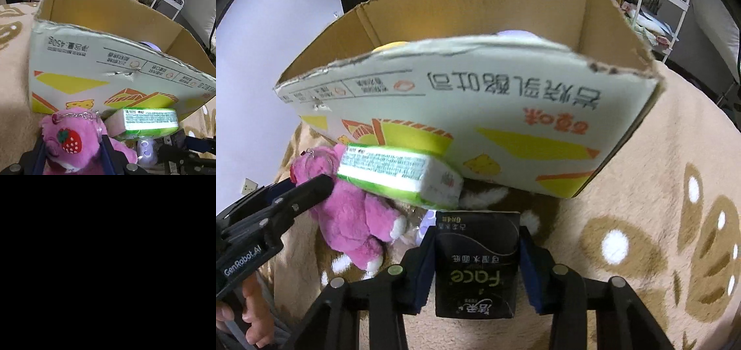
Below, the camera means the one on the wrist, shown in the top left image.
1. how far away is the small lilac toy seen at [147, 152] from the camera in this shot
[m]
0.178 m
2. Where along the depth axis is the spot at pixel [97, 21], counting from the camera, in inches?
8.8 in
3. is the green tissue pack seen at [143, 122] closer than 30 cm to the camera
yes
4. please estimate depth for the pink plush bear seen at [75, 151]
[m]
0.096 m
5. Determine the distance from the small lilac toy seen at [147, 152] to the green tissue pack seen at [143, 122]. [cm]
6.8 cm
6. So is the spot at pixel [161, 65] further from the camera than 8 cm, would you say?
yes
